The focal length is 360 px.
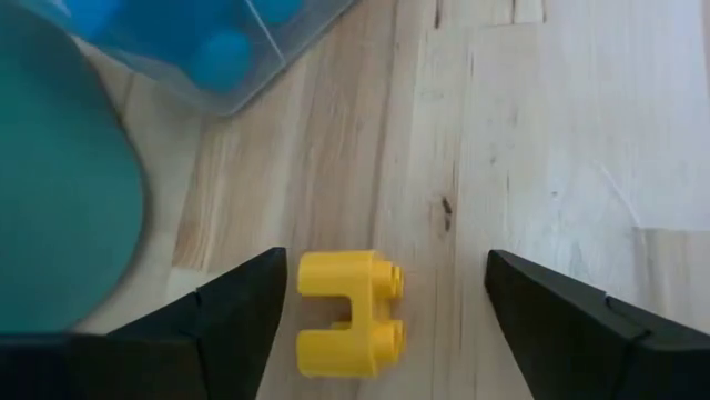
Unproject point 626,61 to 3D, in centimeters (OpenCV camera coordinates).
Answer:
(8.5, -4.4, 11.2)

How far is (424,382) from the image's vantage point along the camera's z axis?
0.11 metres

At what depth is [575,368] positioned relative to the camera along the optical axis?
0.231ft

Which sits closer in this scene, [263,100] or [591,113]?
[591,113]

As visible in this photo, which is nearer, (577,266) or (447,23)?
(577,266)

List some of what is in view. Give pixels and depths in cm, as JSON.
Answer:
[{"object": "wooden table", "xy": [533, 133], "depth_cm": 11.5}, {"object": "yellow brick", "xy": [347, 325], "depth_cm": 9.7}]

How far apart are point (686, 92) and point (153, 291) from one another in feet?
0.62

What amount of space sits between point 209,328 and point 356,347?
4.1cm

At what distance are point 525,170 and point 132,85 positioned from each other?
0.17m

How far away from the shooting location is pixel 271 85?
14.5cm

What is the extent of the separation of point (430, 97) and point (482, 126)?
20 mm

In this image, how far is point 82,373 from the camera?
3.7cm

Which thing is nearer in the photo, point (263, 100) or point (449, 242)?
point (449, 242)

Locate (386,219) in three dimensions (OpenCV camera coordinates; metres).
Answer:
(0.010, 0.006, 0.120)

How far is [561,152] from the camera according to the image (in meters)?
0.11

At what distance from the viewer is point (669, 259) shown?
98 mm

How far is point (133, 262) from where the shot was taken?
0.14 metres

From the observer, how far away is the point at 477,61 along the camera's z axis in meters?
0.12
